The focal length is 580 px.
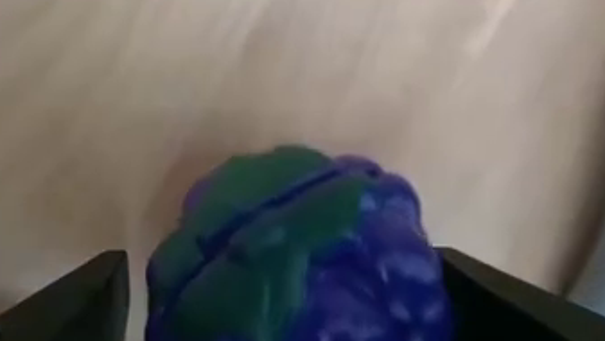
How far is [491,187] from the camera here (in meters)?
0.139

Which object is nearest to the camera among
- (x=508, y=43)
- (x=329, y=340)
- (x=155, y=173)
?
(x=329, y=340)

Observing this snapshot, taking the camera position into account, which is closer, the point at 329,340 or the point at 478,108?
the point at 329,340

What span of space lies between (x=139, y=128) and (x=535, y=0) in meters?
0.085

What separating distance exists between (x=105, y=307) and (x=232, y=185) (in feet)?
0.090

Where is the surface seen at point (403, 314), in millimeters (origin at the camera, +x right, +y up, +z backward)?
(13, -20, -83)

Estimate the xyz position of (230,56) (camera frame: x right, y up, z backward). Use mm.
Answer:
(-13, 20, -103)

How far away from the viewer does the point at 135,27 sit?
94 mm

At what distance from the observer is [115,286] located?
92mm

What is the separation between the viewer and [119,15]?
92 millimetres

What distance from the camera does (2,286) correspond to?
9.8cm

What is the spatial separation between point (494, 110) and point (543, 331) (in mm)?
64

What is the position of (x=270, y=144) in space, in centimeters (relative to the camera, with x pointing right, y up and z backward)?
(-0.7, 0.5, -11.1)

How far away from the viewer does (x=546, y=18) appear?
129mm

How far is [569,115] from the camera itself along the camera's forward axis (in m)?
0.141

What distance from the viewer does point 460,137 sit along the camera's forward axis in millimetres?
130

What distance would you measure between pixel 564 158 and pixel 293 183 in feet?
0.273

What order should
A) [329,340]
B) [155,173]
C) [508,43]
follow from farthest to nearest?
[508,43]
[155,173]
[329,340]

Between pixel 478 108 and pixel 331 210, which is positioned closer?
pixel 331 210

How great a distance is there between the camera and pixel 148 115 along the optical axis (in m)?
0.100

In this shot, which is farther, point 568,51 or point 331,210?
point 568,51

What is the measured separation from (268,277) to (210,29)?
45 mm
